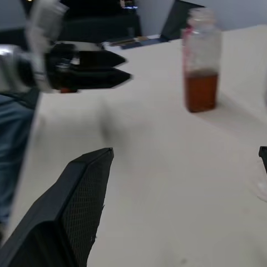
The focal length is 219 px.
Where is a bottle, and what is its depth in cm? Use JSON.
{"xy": [201, 61], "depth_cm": 32.1}
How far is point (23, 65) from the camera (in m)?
0.27
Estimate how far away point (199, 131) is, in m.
0.34
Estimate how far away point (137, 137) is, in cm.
34.1
